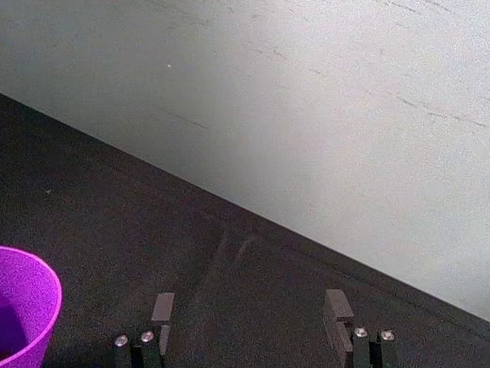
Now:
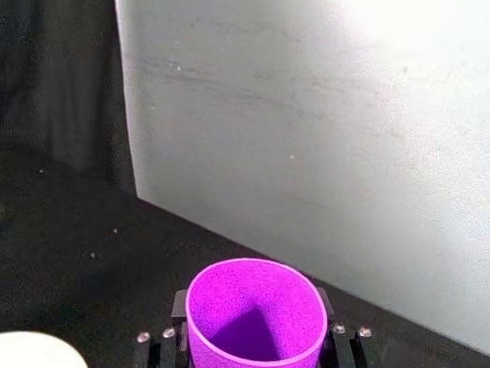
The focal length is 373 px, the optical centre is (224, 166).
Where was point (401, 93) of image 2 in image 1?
[288, 8]
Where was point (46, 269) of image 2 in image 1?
out of view
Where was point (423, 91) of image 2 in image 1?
[309, 8]
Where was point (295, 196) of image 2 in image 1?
[167, 111]
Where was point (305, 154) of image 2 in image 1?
[183, 64]
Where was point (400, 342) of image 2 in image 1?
[261, 239]
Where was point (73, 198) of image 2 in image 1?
out of view
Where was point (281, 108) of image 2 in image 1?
[162, 7]
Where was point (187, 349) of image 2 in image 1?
on the gripper
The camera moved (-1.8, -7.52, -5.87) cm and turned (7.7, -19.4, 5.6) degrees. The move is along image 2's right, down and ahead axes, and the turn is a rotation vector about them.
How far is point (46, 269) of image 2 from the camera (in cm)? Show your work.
In image 1: out of view, so can't triangulate
Estimated depth ~ 46.8 cm
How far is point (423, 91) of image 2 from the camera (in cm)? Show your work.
In image 1: (309, 8)
Lens distortion: small
Corrected for the turn = (309, 8) rotated by (-7.7, 19.4, -5.6) degrees = (434, 33)
Disparity in y = 33 - 91 = -58 px
Pixels from centre = 33 - 166 = -133 px
Depth = (focal length * move down - pixels from centre * move ahead) / disparity = (373 * (-7.52) - (-133) * (-5.87)) / (-58) = (-2804.96 - 780.71) / (-58) = -3585.67 / (-58) = 61.8 cm
